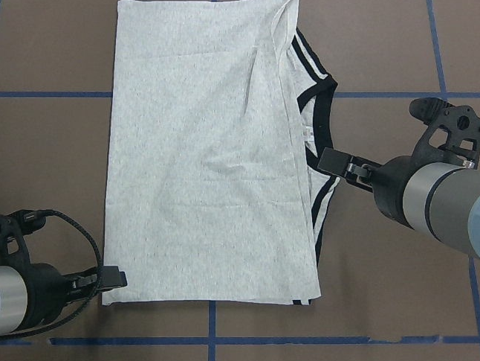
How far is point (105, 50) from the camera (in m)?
0.931
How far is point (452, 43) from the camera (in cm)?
93.7
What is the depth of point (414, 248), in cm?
80.8
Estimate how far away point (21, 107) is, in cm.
88.8
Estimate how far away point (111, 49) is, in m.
0.930
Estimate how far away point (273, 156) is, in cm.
85.6
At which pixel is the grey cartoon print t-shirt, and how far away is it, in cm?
(216, 195), 82.7 cm
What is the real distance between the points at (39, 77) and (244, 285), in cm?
49.9
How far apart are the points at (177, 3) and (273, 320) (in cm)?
56.9
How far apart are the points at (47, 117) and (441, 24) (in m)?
0.722
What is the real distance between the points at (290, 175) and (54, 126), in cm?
40.4
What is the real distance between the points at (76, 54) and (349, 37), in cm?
49.1
